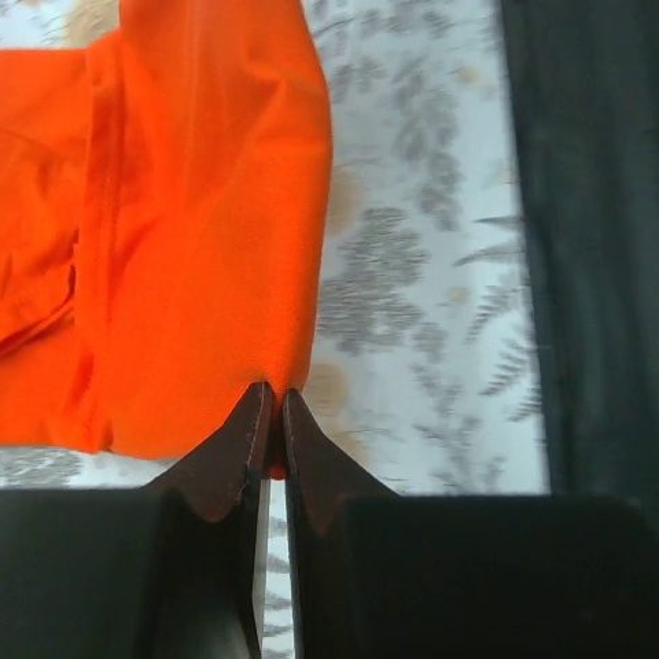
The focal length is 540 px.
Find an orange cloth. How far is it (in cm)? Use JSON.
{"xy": [87, 227], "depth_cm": 28.8}
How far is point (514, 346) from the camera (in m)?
0.290
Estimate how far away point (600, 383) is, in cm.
28.5
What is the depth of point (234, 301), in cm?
15.7
